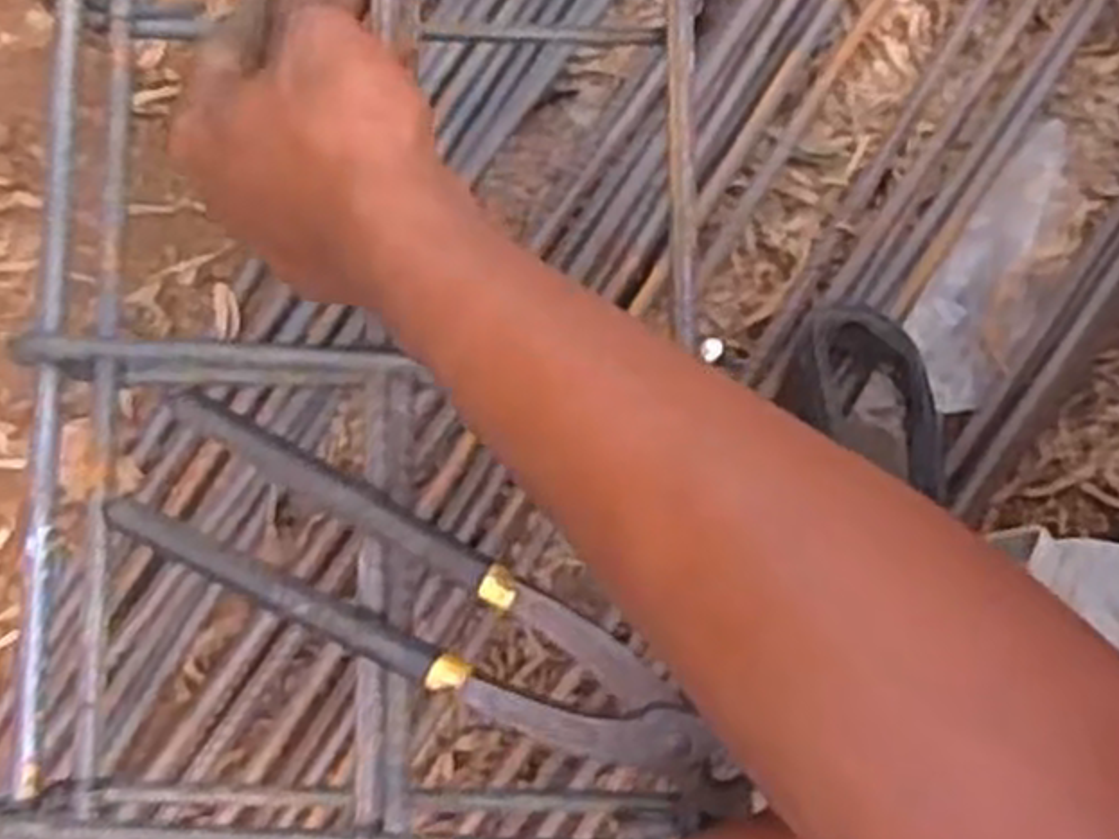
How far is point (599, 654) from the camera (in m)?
0.43
